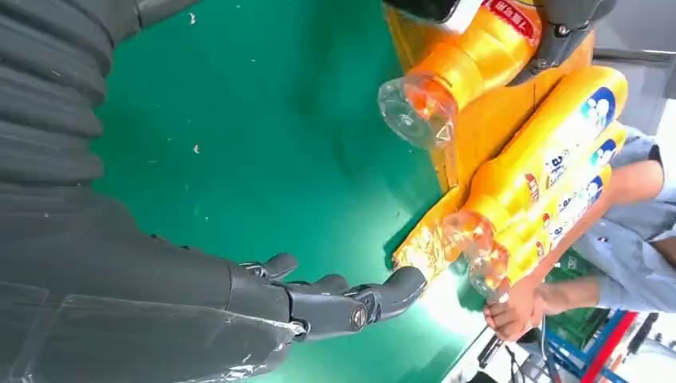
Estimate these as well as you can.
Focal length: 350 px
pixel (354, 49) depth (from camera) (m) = 0.268
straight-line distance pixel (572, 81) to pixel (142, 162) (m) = 0.514
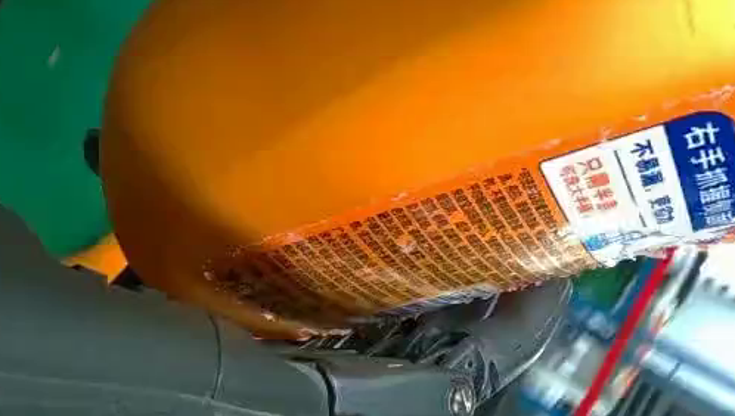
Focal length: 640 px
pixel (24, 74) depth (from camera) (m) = 0.301
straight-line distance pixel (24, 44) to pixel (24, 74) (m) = 0.014
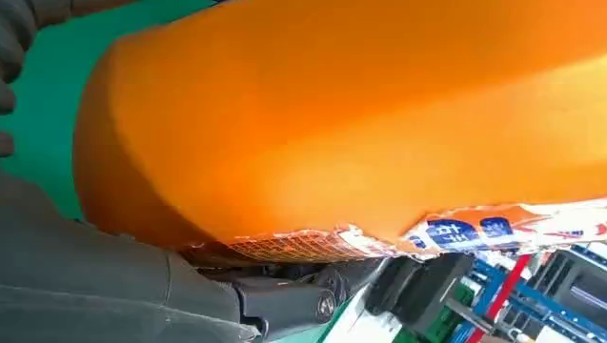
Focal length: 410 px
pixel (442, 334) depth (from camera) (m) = 2.229
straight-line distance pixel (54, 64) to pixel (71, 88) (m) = 0.018
